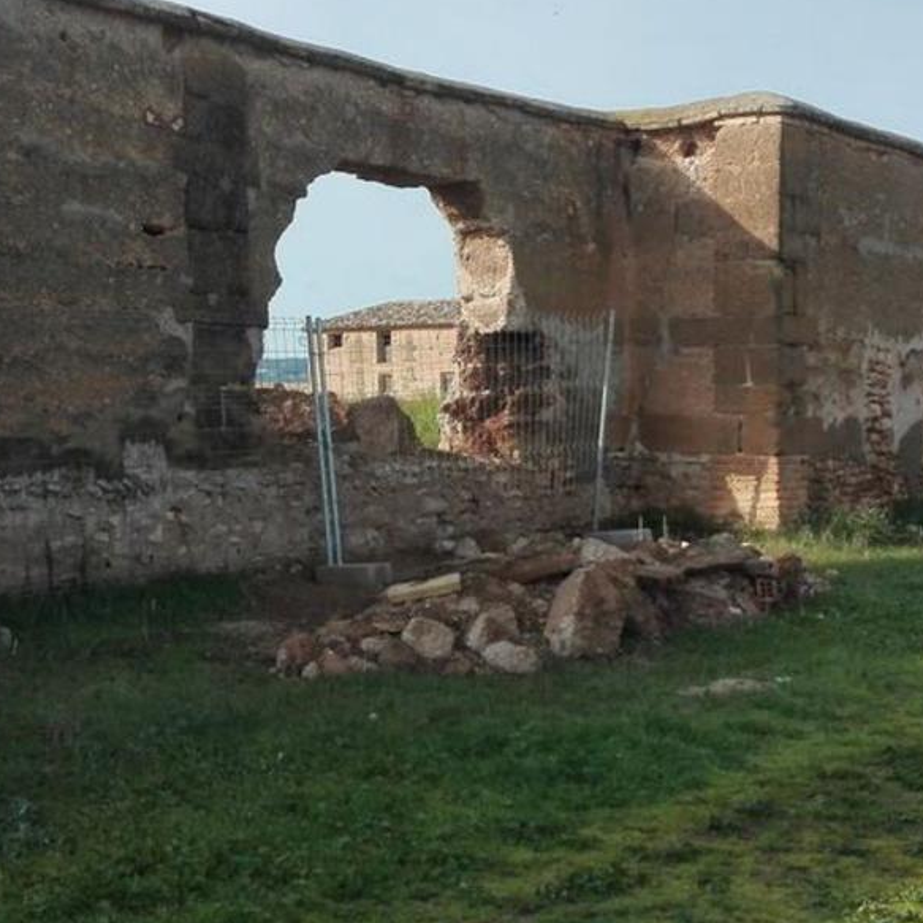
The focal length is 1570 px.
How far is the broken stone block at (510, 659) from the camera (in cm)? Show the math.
Opposite edges: (479, 654), (541, 661)
Real size ≈ 29.1 cm
Size in the image = √((541 - 479)² + (661 - 654)²) = 62 px
Distance = focal length · real size / size in the image = 1570 · 29.1 / 62 = 736.9 cm
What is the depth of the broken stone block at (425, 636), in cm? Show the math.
Opposite edges: (399, 636), (457, 636)
Real size ≈ 27.3 cm
Size in the image = 457 - 399 = 58 px
Distance = focal length · real size / size in the image = 1570 · 27.3 / 58 = 739.0 cm
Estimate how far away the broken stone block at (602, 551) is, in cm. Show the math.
Opposite edges: (579, 561), (633, 557)
Real size ≈ 31.5 cm
Size in the image = √((633 - 579)² + (561 - 557)²) = 54 px
Distance = focal length · real size / size in the image = 1570 · 31.5 / 54 = 915.8 cm
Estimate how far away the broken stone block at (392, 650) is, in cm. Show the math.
Opposite edges: (361, 641), (424, 666)
Real size ≈ 32.1 cm
Size in the image = √((424 - 361)² + (666 - 641)²) = 68 px
Distance = focal length · real size / size in the image = 1570 · 32.1 / 68 = 741.1 cm
